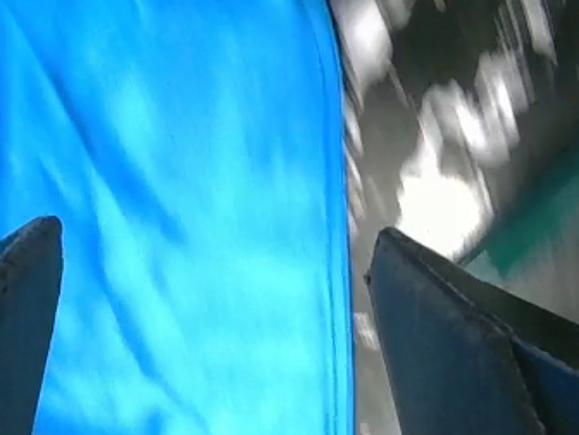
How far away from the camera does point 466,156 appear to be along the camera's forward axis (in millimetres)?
201

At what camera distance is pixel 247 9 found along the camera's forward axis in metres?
0.196

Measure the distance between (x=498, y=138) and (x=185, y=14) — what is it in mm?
99

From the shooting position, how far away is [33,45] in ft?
0.717

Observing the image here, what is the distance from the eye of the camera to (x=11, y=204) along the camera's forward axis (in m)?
0.249

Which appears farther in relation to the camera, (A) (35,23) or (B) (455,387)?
(A) (35,23)

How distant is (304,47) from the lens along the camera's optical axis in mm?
197

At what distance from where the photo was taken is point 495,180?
20.1 cm

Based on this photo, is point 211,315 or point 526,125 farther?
point 211,315

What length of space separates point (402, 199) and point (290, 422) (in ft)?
0.324

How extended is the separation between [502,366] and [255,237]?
0.484ft

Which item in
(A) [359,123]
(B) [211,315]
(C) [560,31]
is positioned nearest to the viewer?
(C) [560,31]

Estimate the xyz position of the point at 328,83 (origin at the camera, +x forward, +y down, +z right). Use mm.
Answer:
(201, -40, 11)

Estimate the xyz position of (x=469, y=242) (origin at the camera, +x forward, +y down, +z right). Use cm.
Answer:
(21.1, 0.7, 5.4)

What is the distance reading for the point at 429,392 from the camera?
0.376ft

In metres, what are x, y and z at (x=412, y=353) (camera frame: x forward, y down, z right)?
(0.123, 0.023, 0.021)

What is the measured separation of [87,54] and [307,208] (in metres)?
0.088

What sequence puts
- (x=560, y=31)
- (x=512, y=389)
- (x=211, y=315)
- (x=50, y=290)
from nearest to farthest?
(x=512, y=389) → (x=50, y=290) → (x=560, y=31) → (x=211, y=315)

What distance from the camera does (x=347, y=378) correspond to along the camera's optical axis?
0.243m

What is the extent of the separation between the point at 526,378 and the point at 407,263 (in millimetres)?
47

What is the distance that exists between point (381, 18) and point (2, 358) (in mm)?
134

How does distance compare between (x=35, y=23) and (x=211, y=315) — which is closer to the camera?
(x=35, y=23)

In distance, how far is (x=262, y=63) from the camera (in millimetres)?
202
